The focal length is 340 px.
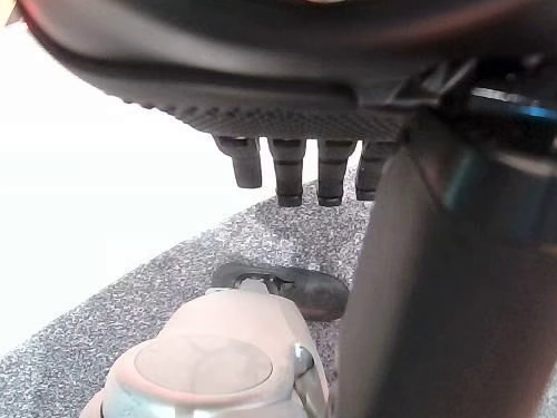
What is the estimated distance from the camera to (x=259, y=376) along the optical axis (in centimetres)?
16.2

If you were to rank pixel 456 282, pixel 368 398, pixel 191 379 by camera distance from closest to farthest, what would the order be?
pixel 456 282, pixel 368 398, pixel 191 379

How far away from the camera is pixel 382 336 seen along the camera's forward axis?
0.198 ft

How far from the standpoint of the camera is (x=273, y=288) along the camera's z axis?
0.420 m

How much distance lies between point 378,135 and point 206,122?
40 millimetres

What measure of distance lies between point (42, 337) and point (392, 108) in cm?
55.2

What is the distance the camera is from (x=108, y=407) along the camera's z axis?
5.46 inches

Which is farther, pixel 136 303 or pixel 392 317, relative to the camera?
pixel 136 303

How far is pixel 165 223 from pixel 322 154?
1.261 ft

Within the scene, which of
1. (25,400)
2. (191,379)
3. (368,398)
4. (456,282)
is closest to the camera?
(456,282)

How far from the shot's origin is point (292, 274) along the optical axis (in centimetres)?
45.4

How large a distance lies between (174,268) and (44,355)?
0.198 metres

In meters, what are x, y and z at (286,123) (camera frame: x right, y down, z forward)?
(0.002, -0.019, 0.076)

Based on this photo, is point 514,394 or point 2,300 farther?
point 2,300

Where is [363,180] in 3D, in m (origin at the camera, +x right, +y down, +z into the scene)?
(0.044, -0.015, 0.171)

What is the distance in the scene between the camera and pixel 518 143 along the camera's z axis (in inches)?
1.99

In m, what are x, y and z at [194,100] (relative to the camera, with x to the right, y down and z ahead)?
(-0.017, -0.021, 0.069)

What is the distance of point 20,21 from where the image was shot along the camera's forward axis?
531 mm

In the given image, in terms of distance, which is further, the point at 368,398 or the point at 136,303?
the point at 136,303

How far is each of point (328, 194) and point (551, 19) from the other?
12.8 centimetres

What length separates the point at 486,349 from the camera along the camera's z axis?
0.057 m

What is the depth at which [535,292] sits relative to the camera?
0.051 metres

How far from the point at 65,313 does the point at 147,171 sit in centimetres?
22.0
